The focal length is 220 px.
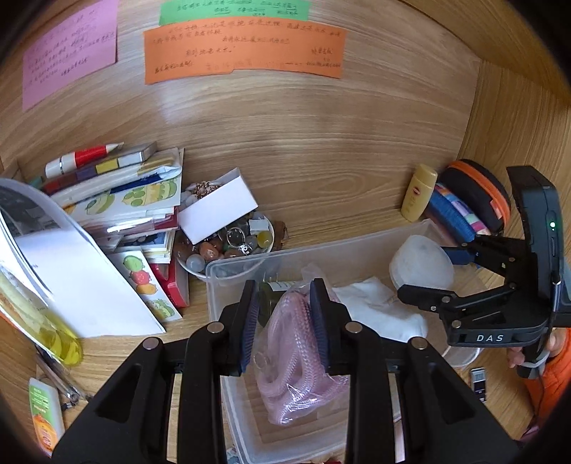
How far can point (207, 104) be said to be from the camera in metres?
0.184

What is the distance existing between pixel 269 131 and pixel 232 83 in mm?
69

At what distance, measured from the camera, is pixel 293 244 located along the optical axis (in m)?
0.303

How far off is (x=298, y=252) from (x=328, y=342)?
0.398 ft

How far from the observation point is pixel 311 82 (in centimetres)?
19.9

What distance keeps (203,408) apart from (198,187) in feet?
0.670

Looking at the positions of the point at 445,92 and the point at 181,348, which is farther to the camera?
the point at 445,92

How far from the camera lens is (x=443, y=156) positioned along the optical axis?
330mm

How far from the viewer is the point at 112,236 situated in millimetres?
119

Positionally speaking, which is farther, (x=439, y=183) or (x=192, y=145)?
(x=439, y=183)

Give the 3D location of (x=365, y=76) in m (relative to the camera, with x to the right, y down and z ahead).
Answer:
(0.098, -0.188, 0.205)

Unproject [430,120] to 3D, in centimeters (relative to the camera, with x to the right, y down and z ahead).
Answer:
(24.1, -18.3, 27.1)

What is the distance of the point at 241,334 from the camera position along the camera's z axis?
7.7 cm

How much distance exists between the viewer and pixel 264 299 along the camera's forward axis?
0.583 ft

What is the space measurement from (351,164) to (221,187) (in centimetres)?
19.1

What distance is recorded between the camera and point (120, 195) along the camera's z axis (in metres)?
0.131

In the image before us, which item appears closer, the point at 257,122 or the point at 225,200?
the point at 225,200
